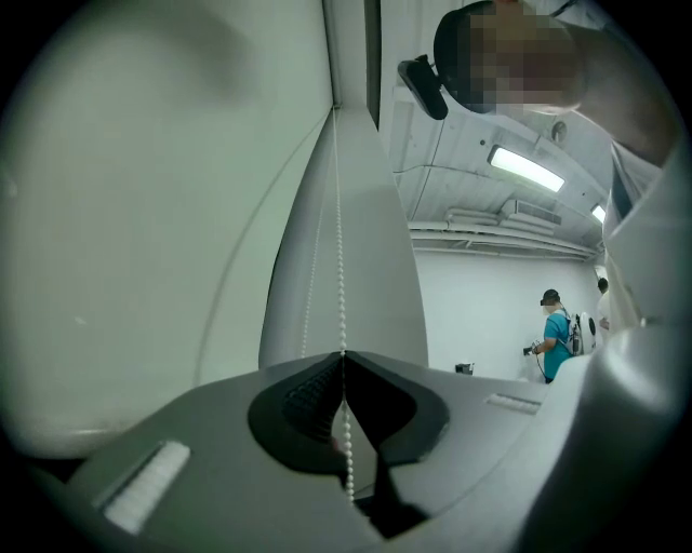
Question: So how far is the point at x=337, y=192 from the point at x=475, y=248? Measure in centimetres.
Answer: 266.8 centimetres

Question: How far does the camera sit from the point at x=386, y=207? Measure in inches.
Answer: 11.9 inches

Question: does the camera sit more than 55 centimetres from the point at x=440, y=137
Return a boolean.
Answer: true

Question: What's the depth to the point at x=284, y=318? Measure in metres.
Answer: 0.221 metres

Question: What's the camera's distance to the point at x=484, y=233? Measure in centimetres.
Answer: 179.0 centimetres

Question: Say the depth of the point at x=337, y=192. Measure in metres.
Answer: 0.329 metres

